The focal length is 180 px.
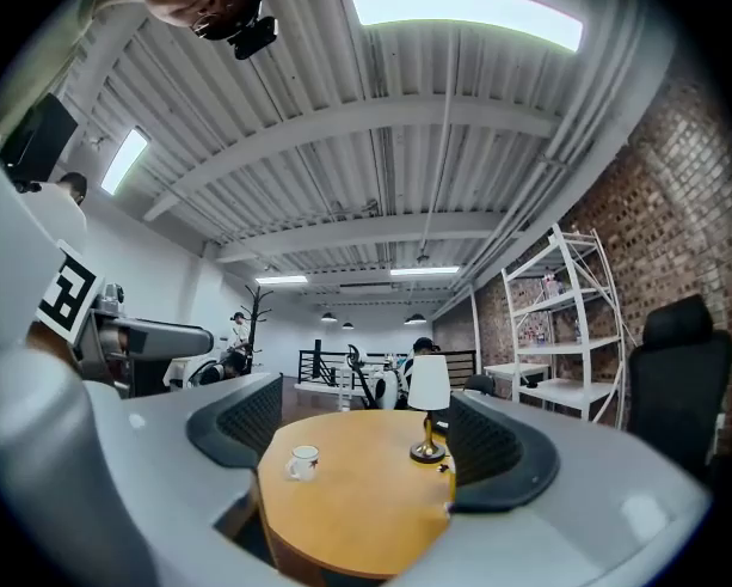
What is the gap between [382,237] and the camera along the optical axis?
2.40m

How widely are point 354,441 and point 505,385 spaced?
10.419 feet

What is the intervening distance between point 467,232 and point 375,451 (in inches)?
101.08

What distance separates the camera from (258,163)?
150.4 cm

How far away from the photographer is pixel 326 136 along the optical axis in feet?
3.58

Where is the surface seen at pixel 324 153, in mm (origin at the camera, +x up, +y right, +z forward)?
(1412, -411, 1511)

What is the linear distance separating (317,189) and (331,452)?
94.80 inches

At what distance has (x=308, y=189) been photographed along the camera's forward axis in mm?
1964

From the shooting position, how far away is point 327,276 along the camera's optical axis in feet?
14.73

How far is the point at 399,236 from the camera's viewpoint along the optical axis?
7.781ft

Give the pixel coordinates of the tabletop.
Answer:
(346, 493)

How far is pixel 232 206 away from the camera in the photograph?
2.06 metres

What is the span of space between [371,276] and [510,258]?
9.446 ft

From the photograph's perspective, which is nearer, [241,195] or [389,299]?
[241,195]

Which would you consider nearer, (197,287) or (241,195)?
(241,195)

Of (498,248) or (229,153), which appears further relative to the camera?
(498,248)

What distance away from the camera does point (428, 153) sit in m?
1.49

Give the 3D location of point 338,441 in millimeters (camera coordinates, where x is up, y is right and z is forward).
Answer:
(-616, -109, 617)
